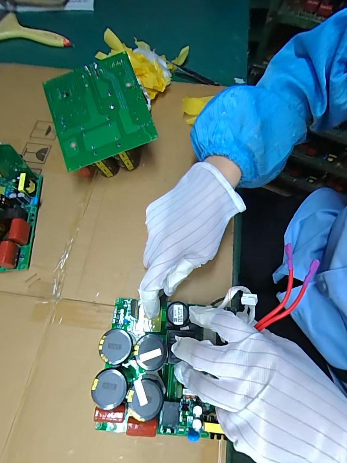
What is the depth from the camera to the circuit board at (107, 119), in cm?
35.3
